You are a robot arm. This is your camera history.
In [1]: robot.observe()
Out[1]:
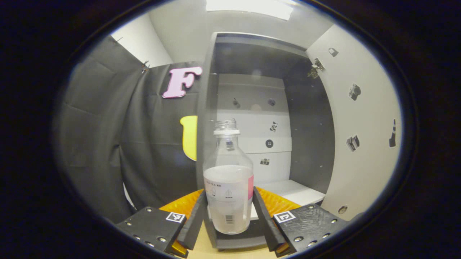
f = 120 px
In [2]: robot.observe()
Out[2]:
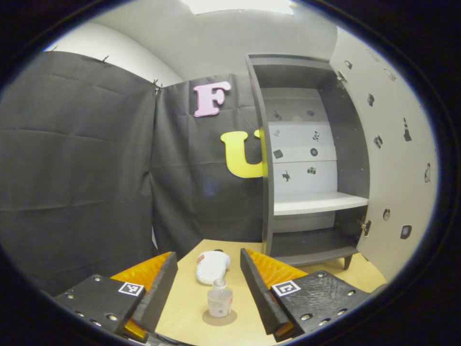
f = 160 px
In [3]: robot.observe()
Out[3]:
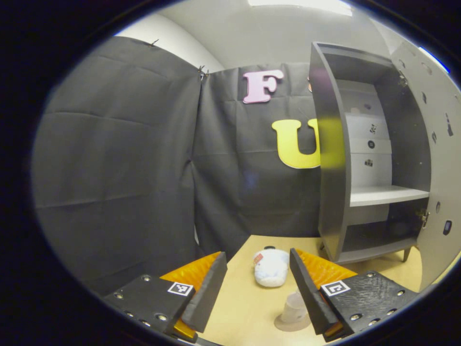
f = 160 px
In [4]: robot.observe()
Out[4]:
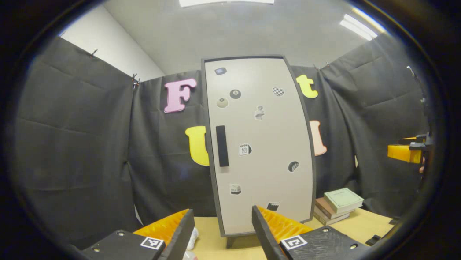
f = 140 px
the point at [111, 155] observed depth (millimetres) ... 612
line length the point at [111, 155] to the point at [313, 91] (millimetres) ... 1306
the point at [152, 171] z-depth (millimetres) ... 684
